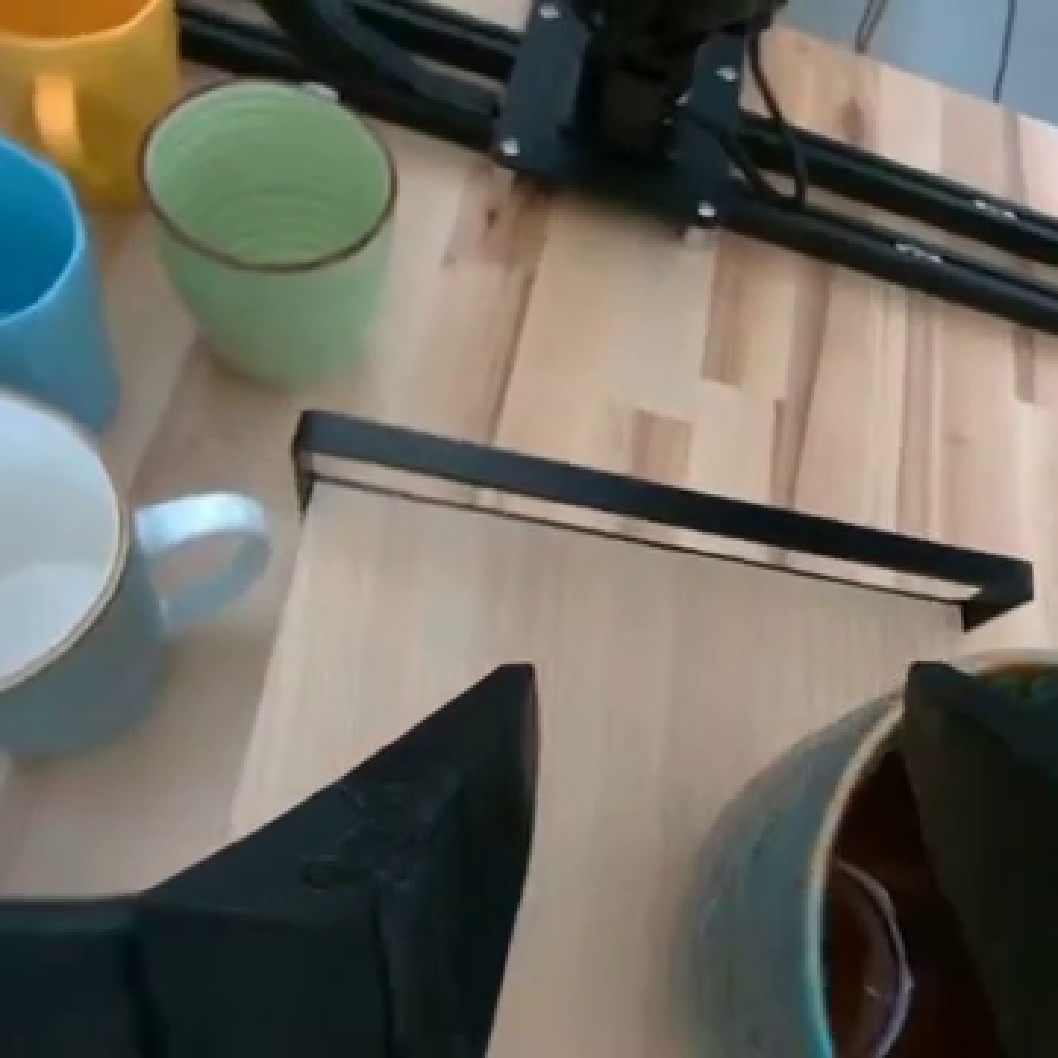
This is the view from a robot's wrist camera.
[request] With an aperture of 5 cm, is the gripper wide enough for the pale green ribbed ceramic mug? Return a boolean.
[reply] False
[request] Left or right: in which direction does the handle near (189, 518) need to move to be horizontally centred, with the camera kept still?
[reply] Right.
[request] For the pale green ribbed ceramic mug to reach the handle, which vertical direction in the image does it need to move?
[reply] Down.
